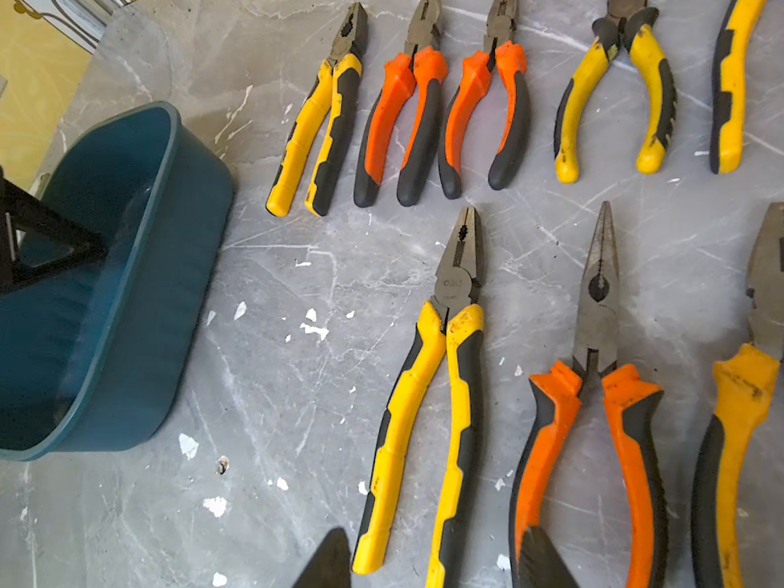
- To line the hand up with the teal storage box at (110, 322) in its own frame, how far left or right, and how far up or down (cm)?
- To center the teal storage box at (110, 322) on the tool axis, the gripper moves 19.0 cm left and 4.2 cm down.
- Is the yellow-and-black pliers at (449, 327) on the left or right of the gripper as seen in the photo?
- I'd say right.
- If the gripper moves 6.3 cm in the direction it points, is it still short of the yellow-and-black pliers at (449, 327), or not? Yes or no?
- yes
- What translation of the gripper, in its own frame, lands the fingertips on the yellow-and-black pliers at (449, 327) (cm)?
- It's 1.0 cm right, 2.4 cm down and 13.1 cm forward.
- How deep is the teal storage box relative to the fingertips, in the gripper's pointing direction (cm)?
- 16.7 cm more.
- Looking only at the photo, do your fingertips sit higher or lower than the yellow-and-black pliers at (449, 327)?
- In the photo, the fingertips appear lower than the yellow-and-black pliers at (449, 327).
